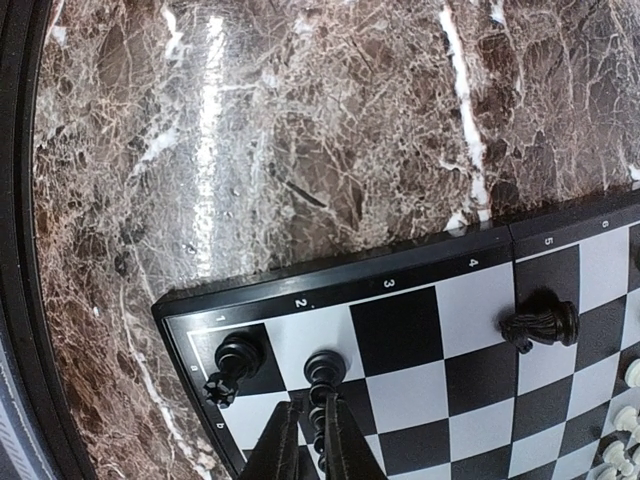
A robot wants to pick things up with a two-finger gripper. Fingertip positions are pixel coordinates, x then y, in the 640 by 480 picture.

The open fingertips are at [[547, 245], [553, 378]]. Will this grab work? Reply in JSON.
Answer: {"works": true}

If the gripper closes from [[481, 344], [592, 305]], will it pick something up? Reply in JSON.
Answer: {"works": false, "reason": "slips"}

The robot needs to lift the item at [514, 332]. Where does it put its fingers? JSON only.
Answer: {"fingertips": [[481, 391], [590, 247]]}

